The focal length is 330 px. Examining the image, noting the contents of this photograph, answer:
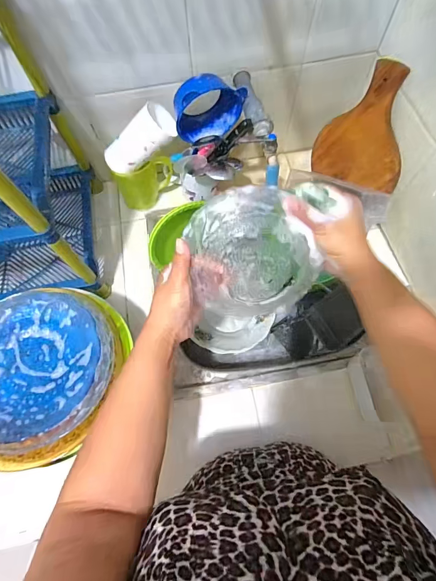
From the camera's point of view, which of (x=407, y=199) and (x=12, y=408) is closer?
(x=12, y=408)

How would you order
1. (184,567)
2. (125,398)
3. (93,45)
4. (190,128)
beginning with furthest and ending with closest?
1. (190,128)
2. (93,45)
3. (125,398)
4. (184,567)

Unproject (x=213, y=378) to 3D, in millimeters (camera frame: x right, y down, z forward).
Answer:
(-8, 149, 601)

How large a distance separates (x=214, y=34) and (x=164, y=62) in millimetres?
90

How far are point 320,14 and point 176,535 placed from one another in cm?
69.1

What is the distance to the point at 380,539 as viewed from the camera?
0.274 m

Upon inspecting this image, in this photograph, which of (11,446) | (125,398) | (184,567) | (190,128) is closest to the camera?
(184,567)

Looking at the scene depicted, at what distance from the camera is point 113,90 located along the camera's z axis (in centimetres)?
53.5

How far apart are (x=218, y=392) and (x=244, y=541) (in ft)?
1.015

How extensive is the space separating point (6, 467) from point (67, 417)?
0.089 m

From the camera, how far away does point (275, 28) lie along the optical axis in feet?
1.587

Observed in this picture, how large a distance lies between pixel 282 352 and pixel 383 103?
0.497 metres

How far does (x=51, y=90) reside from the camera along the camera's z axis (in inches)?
20.07

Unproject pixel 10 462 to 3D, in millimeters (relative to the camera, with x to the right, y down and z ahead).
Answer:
(-249, 203, 427)

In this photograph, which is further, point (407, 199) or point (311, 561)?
point (407, 199)

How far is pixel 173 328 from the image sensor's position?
0.406 m

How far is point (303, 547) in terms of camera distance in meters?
0.274

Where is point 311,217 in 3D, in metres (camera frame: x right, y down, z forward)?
(0.105, -0.084, 0.365)

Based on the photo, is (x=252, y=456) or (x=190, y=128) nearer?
(x=252, y=456)

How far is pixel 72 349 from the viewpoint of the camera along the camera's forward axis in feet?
1.540

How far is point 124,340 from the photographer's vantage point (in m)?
0.504

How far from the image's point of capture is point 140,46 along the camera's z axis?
47.7 centimetres

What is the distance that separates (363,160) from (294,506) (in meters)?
0.573
